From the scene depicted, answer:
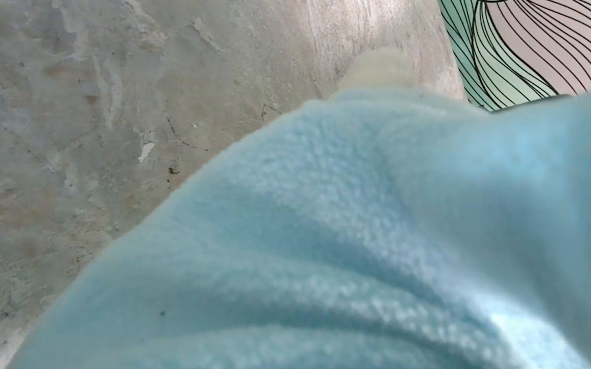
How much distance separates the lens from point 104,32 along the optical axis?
169mm

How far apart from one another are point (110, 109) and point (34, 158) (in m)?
0.037

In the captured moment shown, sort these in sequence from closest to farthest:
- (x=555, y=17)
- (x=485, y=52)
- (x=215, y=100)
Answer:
1. (x=215, y=100)
2. (x=555, y=17)
3. (x=485, y=52)

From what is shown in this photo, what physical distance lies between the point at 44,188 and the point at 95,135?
0.030 m

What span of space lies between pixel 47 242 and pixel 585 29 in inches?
28.58

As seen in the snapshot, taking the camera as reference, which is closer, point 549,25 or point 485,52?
point 549,25

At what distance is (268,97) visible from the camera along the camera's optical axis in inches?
9.63

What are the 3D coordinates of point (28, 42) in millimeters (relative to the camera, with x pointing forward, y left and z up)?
(147, 113, 57)

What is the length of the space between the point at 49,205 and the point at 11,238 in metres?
0.017

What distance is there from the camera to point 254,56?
23.8 centimetres

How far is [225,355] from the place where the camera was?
6.4 cm

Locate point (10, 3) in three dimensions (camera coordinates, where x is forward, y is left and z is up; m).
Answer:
(0.144, 0.118, 0.071)

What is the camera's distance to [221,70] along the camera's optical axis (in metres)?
0.217

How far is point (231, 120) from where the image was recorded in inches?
8.66

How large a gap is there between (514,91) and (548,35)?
106 millimetres

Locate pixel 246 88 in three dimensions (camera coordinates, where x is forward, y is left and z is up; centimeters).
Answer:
(23.1, 3.3, 6.1)

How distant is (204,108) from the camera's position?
8.14 inches

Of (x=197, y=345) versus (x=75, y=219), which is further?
(x=75, y=219)

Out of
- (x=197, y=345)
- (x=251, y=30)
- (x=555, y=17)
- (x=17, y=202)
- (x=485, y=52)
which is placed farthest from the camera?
(x=485, y=52)

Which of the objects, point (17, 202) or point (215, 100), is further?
point (215, 100)

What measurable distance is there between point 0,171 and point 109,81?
0.189 ft

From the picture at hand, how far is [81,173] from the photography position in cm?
15.8

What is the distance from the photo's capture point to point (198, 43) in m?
0.206
